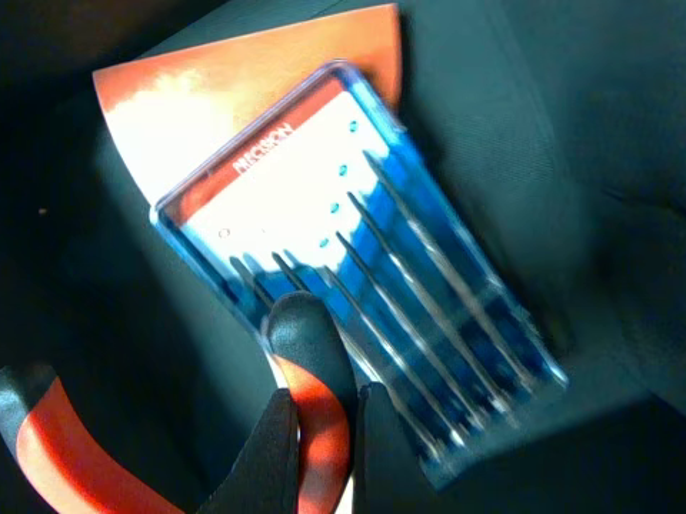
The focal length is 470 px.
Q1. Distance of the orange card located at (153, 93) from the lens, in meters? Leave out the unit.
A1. 0.144

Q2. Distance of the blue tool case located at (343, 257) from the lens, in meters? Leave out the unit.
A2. 0.153

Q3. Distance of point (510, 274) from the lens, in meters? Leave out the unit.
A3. 0.173

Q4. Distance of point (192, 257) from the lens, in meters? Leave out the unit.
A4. 0.152

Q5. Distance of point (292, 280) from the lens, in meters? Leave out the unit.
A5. 0.154

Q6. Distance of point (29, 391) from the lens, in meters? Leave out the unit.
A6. 0.082

